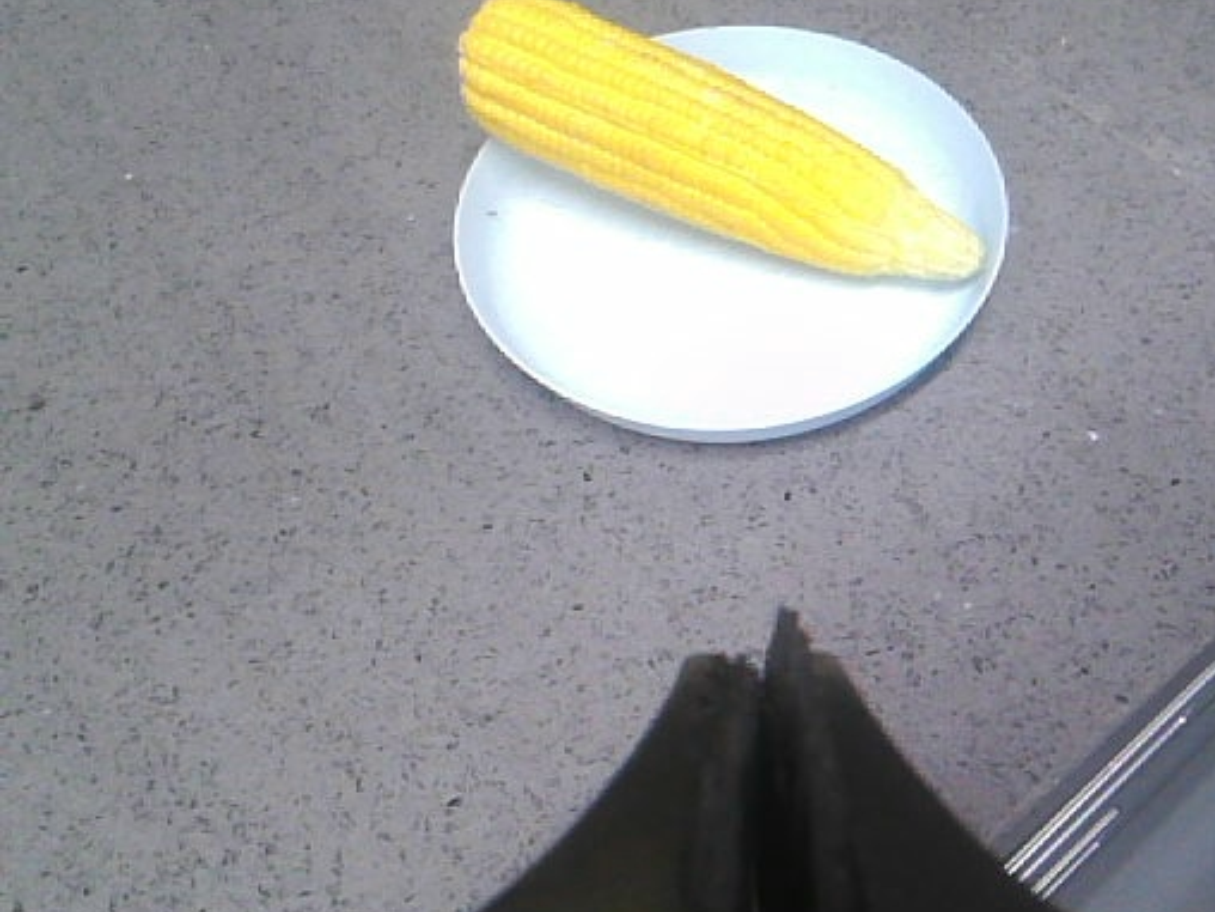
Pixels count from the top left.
Operator: Can I get the width of the corn seen at [599, 99]?
Robot: About 4.6 centimetres
Operator: Actual length of the corn seen at [599, 99], please.
Robot: About 18.2 centimetres
Operator: How far away from the viewer does the corn seen at [599, 99] sit?
Robot: About 37.0 centimetres
